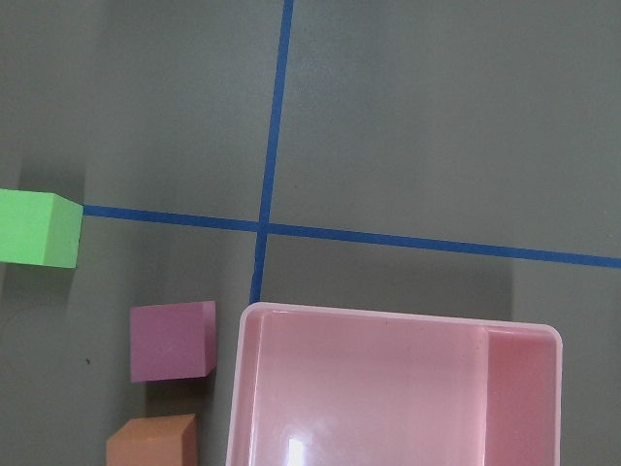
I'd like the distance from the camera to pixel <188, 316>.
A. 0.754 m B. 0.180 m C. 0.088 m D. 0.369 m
D
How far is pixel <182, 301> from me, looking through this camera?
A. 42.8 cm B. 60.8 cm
A
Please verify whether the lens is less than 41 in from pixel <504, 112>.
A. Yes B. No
A
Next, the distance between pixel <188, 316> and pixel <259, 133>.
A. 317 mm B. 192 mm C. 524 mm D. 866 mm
B
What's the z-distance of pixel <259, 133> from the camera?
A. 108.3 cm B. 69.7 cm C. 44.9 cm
C
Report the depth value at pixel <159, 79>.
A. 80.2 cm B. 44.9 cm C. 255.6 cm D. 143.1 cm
B
